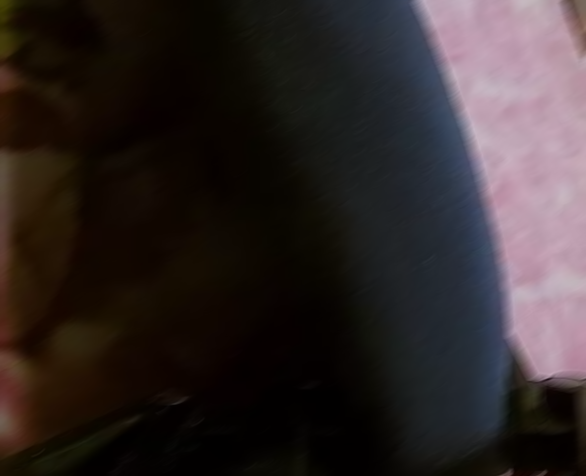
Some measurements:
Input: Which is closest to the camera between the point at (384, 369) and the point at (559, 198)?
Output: point at (384, 369)
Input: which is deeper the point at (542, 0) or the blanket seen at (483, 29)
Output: point at (542, 0)
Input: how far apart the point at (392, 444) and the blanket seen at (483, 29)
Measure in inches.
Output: 17.5
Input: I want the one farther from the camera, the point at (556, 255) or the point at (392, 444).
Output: point at (556, 255)
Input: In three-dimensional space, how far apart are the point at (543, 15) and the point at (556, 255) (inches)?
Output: 12.9
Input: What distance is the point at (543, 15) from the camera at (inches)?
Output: 24.5
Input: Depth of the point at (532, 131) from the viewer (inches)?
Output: 18.6
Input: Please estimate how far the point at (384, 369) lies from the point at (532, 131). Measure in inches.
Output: 17.0
